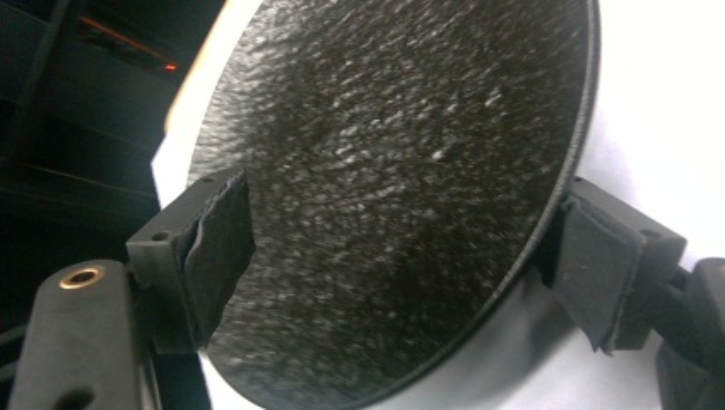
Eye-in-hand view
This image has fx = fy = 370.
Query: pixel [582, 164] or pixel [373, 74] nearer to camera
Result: Pixel [582, 164] is in front.
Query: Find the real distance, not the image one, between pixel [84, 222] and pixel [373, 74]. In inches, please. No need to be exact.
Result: They're about 44 inches apart.
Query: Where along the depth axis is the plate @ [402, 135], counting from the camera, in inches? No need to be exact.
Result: Approximately 5 inches.
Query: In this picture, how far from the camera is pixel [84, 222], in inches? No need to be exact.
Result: 39 inches from the camera.
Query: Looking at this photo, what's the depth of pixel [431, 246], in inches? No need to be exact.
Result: It's 4 inches away.
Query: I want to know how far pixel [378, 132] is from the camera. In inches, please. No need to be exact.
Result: I'd estimate 5 inches.
